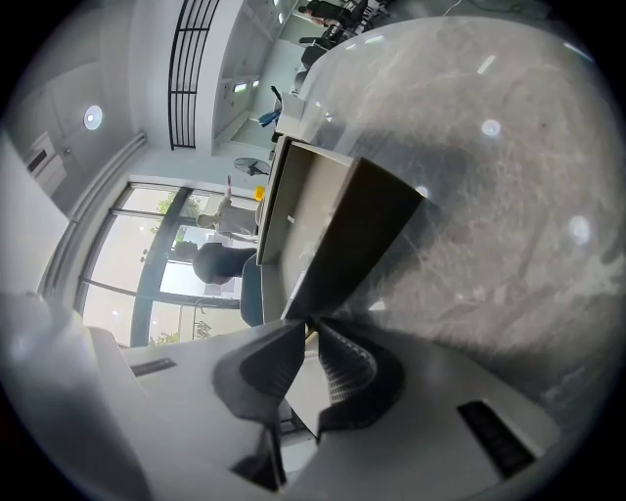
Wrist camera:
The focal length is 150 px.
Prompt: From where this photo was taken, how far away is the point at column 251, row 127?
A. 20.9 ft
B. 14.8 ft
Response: B.

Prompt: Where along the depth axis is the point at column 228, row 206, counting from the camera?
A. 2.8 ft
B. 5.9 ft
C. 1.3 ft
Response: B.

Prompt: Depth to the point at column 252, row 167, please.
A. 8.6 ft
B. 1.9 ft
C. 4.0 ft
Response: A.

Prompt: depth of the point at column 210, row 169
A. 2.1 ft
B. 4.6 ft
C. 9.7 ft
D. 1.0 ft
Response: C.

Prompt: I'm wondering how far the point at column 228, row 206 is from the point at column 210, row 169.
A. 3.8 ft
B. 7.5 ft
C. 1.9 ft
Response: B.

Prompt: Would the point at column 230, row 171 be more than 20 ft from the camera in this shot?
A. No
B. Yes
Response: A.

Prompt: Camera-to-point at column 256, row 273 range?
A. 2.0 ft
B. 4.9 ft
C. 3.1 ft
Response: A.

